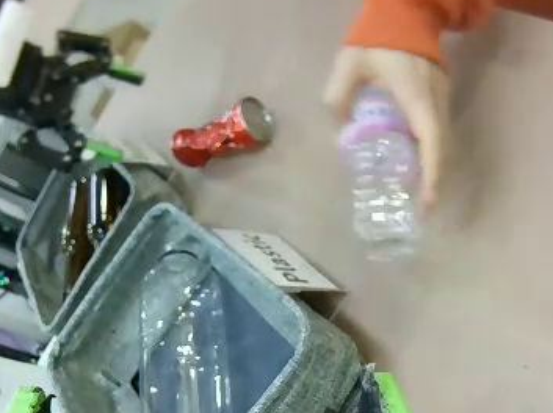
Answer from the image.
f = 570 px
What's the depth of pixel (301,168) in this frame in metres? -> Pixel (301,168) sits about 0.58 meters away.
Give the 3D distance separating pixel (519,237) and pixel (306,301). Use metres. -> Looks like 0.19 meters.
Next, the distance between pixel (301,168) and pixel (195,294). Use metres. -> 0.17 meters
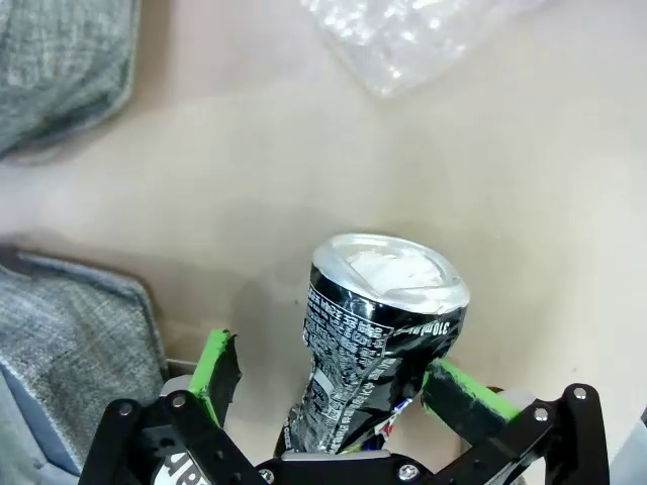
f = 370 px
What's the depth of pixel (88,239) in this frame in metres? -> Pixel (88,239) sits about 0.17 meters away.
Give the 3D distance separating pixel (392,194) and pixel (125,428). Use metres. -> Looks like 0.13 meters.
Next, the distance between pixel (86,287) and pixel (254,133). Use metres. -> 0.11 meters
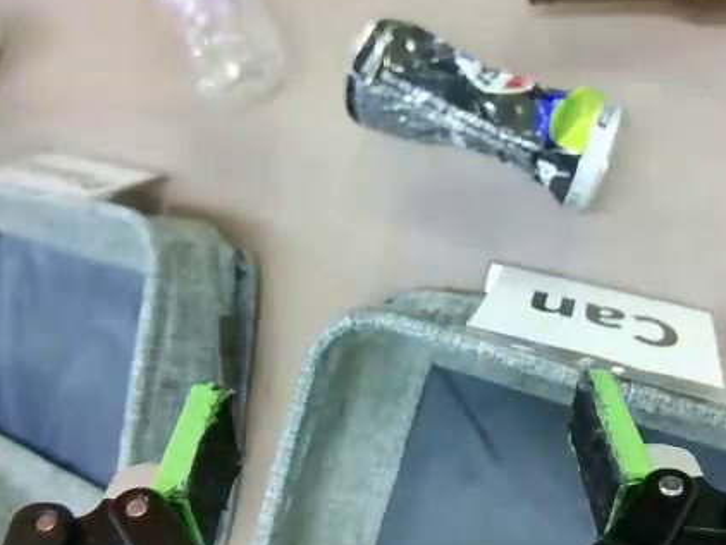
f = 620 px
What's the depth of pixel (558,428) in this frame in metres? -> Pixel (558,428) sits about 0.31 meters away.
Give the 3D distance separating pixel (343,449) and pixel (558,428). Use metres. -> Looks like 0.12 meters.
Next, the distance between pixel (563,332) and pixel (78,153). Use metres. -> 0.35 meters
